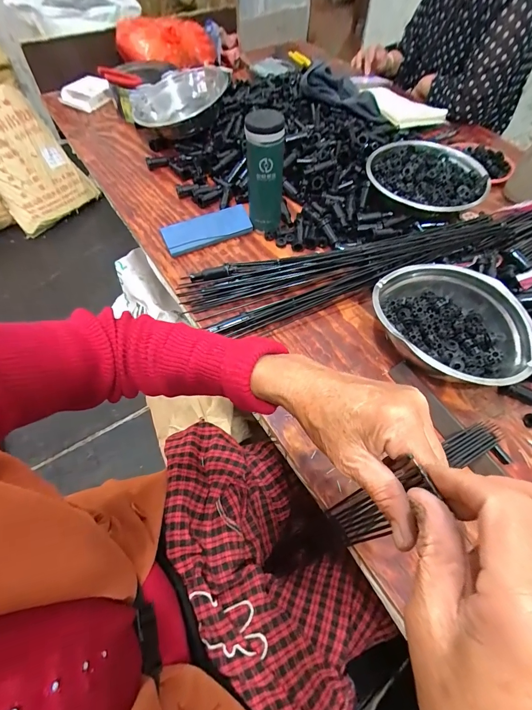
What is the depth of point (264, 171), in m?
0.537
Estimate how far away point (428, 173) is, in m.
0.625
